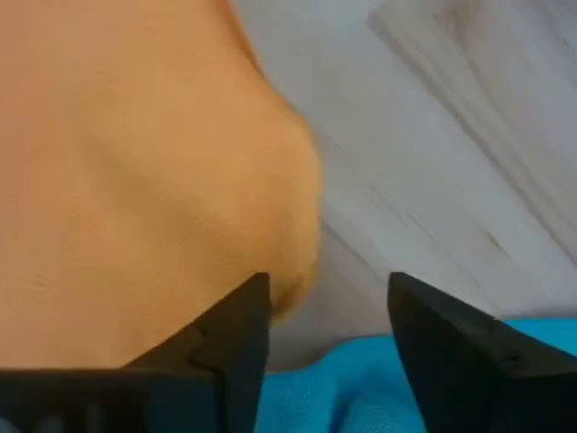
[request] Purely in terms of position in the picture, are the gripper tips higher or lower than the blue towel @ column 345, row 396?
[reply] In the picture, the gripper tips appear higher than the blue towel @ column 345, row 396.
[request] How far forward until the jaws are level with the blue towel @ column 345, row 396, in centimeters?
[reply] 3.4 centimeters forward.
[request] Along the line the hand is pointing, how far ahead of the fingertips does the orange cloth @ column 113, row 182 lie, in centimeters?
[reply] 5.2 centimeters more.
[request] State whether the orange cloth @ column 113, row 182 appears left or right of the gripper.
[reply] The orange cloth @ column 113, row 182? left.
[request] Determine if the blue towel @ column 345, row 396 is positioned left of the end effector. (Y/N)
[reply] N
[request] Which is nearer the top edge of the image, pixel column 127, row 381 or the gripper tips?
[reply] The gripper tips are nearer the top of the image than pixel column 127, row 381.
